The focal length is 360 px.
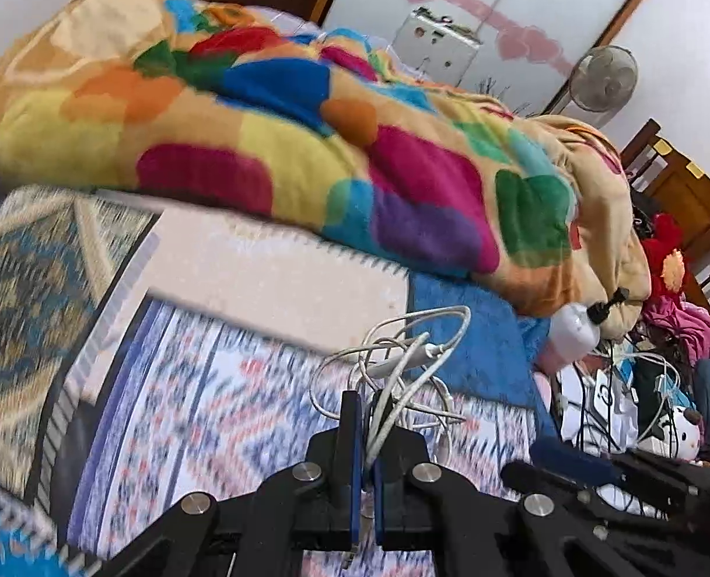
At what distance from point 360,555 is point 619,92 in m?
2.01

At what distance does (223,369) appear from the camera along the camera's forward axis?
21.0 cm

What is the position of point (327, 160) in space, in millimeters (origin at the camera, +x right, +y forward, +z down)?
(-28, 342, -128)

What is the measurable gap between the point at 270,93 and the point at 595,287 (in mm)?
560

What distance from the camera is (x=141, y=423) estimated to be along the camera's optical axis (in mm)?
169

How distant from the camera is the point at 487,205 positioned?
393 mm

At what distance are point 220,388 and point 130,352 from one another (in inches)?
2.51

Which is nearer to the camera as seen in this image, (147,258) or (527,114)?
(147,258)

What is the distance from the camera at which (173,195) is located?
0.30 m

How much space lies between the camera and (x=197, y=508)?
0.06m

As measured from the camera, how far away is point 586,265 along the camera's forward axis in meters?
0.49

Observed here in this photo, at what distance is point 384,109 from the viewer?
0.37 metres

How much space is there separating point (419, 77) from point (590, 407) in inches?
37.14

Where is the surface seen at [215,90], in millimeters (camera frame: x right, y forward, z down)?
(-170, 364, -242)

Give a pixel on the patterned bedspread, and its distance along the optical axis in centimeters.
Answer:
(228, 402), 19.8 centimeters

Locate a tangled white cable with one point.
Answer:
(398, 367)

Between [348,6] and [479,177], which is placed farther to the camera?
[348,6]

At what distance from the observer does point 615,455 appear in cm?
14.9

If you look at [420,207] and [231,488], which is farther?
[420,207]
